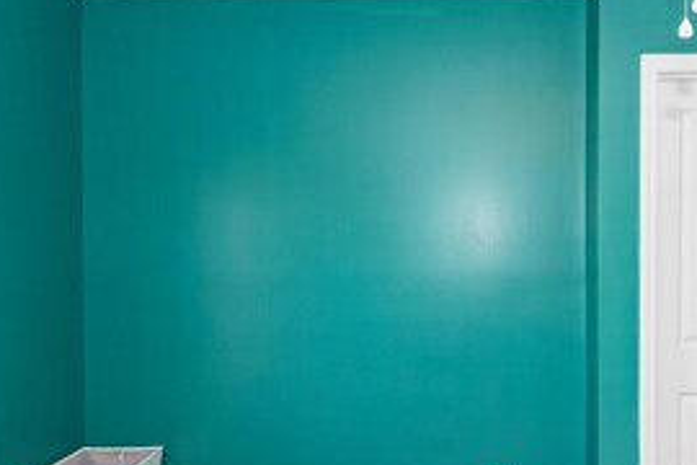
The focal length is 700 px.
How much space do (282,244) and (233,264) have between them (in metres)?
0.23

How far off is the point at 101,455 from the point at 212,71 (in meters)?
1.67

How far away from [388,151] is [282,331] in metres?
0.90

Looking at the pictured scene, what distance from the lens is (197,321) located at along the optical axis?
3.17 m

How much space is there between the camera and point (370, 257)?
3.05 meters

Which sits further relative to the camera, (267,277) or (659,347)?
(267,277)

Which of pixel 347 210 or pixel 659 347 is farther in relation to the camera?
pixel 347 210

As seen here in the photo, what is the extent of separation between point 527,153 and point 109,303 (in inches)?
74.4

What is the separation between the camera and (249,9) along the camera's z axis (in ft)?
10.5

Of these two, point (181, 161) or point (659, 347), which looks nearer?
point (659, 347)

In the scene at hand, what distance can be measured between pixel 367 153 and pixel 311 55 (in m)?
0.48

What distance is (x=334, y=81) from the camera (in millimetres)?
3111

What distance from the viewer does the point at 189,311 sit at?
10.4 feet

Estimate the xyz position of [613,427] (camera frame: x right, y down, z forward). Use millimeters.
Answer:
(1000, 739, 2453)

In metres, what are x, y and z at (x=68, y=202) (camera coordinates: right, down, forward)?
(-1.09, -0.10, 3.21)

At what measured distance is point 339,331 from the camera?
3.06 metres

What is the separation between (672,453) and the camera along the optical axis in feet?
8.00

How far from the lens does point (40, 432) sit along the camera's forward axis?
297 centimetres

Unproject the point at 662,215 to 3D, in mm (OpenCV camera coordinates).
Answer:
(1187, -66, 2474)

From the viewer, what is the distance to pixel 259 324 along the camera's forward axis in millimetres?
3127

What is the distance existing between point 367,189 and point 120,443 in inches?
59.5
